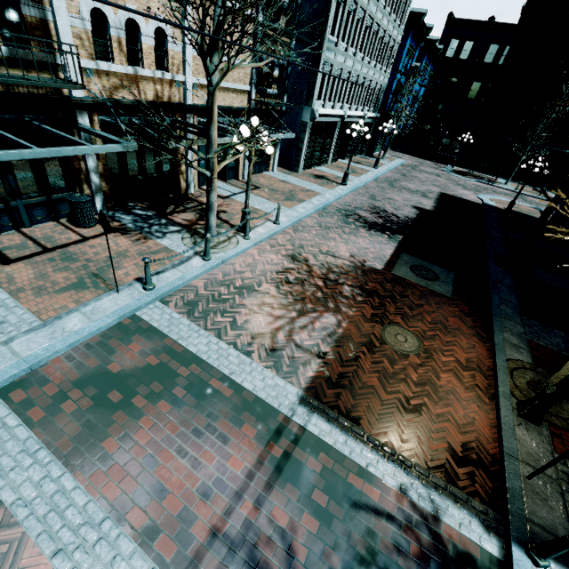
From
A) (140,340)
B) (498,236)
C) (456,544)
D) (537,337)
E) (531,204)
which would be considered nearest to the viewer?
(456,544)

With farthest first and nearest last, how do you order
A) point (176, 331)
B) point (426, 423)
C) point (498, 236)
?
point (498, 236) > point (176, 331) > point (426, 423)

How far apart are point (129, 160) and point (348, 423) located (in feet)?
35.7

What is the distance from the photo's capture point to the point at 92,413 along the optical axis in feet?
15.0

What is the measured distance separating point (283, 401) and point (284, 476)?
125cm

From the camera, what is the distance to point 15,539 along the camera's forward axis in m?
3.33

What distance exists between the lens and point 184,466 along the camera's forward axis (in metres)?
4.21

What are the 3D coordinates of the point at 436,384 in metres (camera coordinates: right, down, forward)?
(3.38, 2.23, 6.34)

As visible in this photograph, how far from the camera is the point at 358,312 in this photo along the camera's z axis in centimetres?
796

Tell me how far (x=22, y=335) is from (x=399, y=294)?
30.9ft

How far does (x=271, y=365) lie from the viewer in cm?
597

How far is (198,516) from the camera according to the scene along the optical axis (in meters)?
3.77

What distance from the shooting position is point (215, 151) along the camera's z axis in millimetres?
7656

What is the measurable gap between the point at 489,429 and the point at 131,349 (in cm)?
729

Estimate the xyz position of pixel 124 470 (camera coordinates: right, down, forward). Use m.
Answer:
(-2.27, 2.65, 4.04)

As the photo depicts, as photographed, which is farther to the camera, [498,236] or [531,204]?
[531,204]

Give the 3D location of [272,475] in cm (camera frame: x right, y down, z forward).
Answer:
(-18, 289, 432)

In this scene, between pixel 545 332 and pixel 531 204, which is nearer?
pixel 545 332

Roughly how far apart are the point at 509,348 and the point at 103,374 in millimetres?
9597

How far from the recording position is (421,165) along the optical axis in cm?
3109

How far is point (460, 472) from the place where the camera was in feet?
15.9

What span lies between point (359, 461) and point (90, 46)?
11705mm
